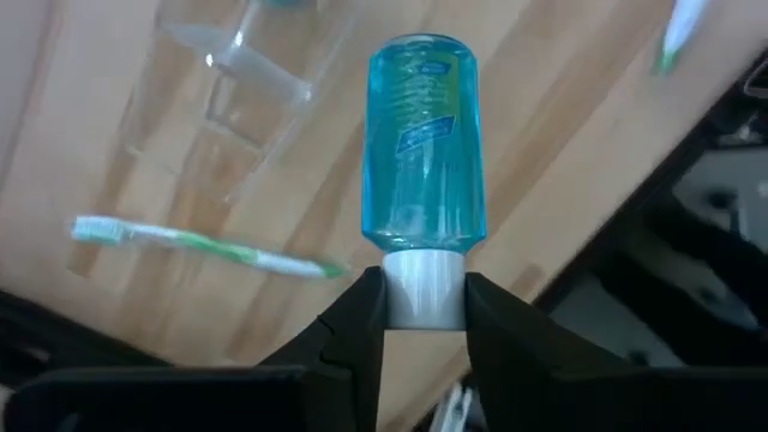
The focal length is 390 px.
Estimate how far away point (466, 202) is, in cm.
10.4
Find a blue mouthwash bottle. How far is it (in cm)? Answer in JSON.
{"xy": [423, 172], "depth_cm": 10.5}
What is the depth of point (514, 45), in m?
0.235
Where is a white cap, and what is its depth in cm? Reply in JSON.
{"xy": [423, 270], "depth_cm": 9.9}
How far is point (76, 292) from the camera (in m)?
0.300
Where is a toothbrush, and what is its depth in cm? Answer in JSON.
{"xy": [105, 229], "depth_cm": 26.7}
